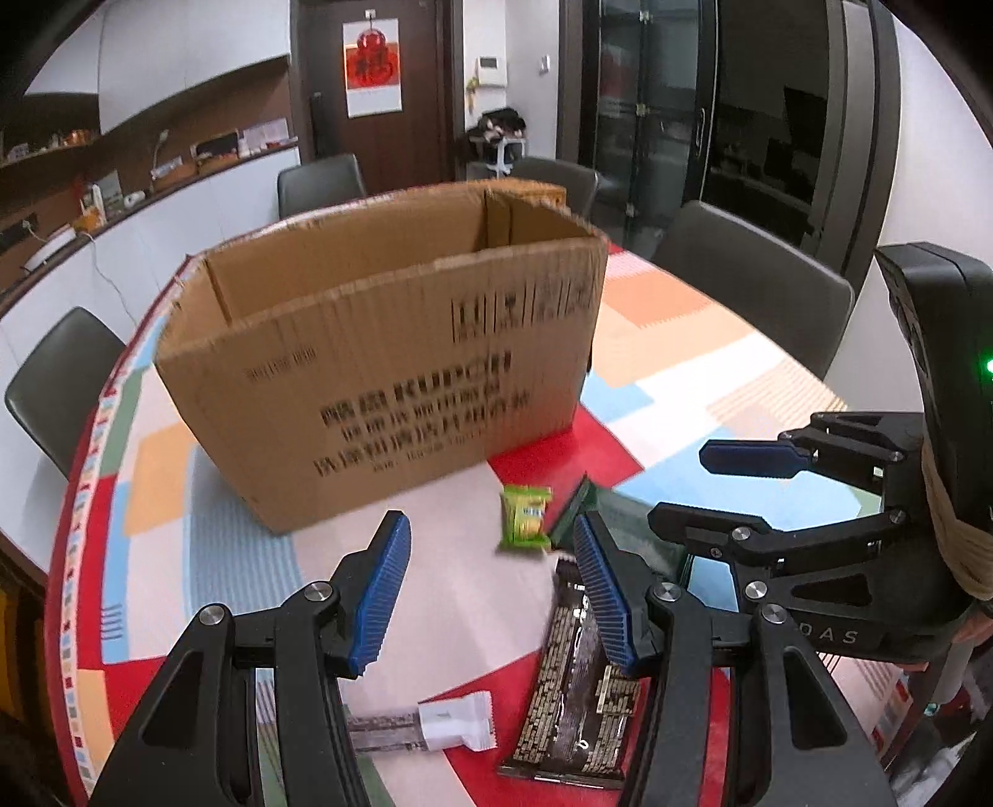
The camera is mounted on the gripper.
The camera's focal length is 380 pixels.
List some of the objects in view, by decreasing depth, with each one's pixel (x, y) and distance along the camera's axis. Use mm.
dark gray chair: [331, 181]; 1277 mm
dark gray chair: [581, 184]; 680 mm
cardboard box: [536, 190]; 526 mm
dark gray chair: [789, 297]; 429 mm
small green snack packet: [524, 508]; 224 mm
dark green packet: [625, 517]; 221 mm
cardboard box: [331, 362]; 155 mm
white wrapped snack bar: [467, 721]; 138 mm

